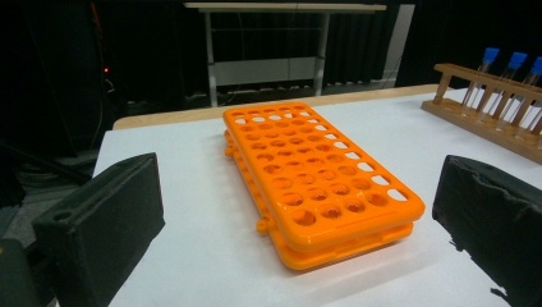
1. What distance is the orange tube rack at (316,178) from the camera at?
It's about 25.4 cm away.
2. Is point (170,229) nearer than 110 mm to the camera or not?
no
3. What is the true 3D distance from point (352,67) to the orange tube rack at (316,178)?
Approximately 254.3 cm.
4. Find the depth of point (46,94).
Roughly 114.1 cm.
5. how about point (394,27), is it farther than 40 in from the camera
yes
